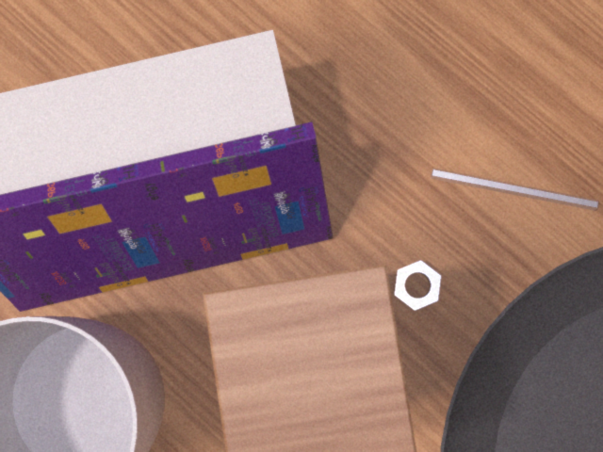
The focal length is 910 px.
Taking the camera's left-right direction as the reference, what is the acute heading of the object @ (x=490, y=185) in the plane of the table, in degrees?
approximately 11 degrees
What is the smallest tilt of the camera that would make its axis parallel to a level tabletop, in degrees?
approximately 85 degrees
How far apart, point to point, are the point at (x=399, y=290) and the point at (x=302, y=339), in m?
approximately 0.143 metres
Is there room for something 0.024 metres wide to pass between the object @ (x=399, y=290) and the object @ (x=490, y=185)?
yes
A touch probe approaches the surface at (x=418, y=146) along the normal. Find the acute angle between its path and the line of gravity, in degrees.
approximately 0 degrees
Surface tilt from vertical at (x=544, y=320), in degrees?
approximately 66 degrees
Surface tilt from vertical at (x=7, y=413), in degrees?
approximately 7 degrees
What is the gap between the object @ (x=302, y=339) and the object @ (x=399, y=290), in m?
approximately 0.013 metres
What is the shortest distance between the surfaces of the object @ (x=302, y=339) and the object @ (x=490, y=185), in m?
approximately 0.055 metres
